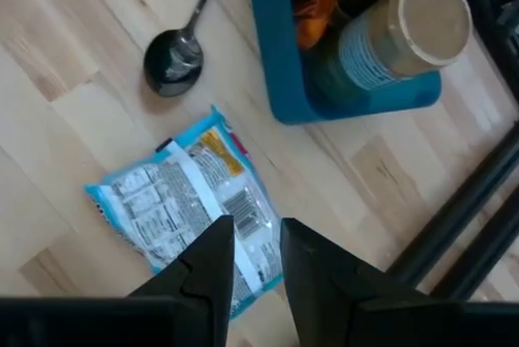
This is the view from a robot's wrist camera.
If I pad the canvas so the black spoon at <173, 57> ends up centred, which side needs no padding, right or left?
right
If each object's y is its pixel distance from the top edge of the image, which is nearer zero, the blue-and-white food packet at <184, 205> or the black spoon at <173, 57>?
the black spoon
